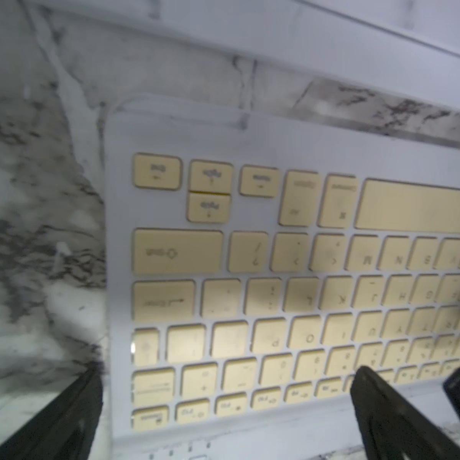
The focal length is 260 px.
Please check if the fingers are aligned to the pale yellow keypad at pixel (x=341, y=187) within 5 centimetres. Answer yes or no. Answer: no
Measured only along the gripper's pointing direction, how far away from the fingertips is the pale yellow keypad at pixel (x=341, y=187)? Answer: around 1.1 inches
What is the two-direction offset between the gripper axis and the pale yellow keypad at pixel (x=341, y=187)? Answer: 1.7 inches right / 2.4 inches up
